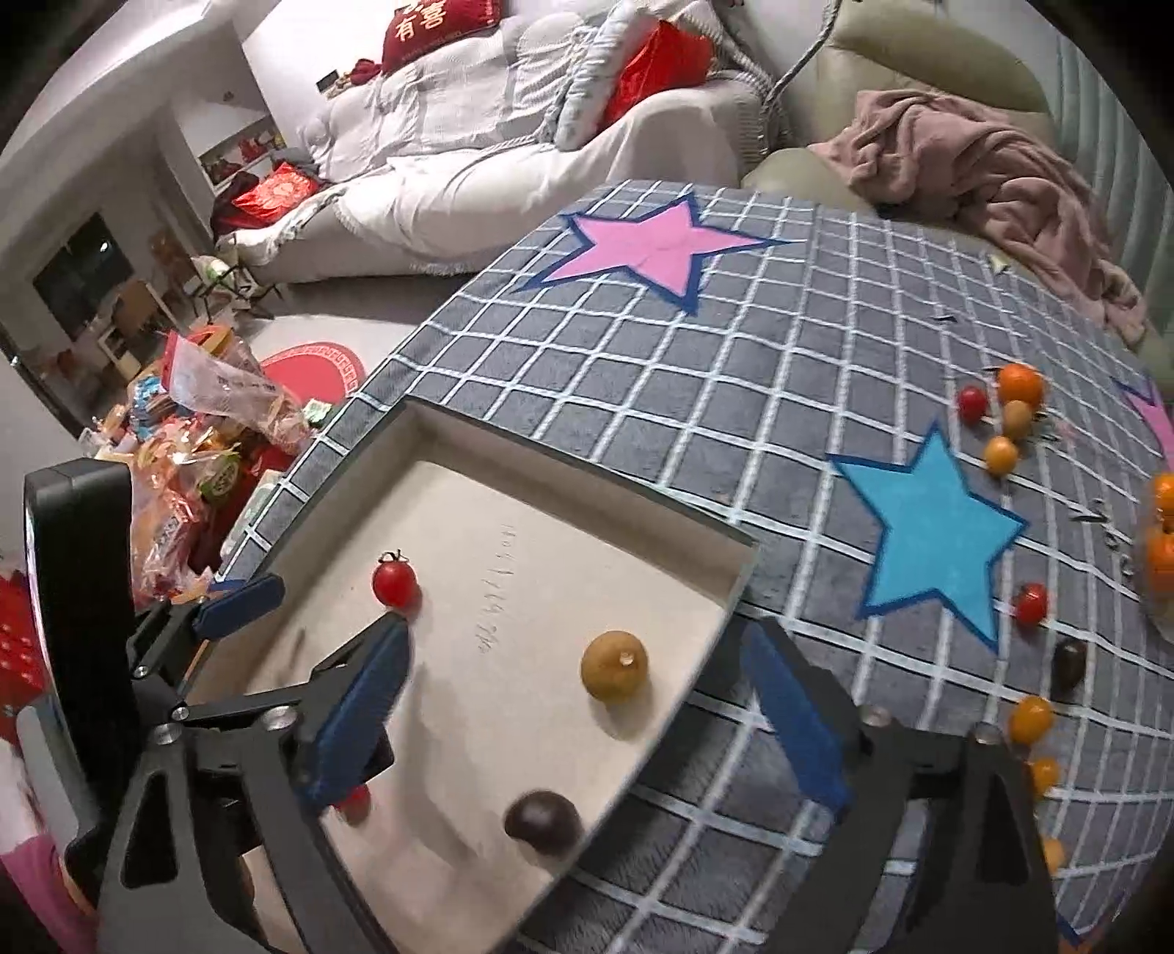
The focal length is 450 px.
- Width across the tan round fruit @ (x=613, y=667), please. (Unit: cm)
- 2.4 cm
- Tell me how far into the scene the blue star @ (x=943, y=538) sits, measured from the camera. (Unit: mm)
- 168 mm
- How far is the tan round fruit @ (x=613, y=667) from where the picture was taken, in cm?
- 15.1 cm
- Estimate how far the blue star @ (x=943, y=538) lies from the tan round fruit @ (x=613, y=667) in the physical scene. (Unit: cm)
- 17.4 cm
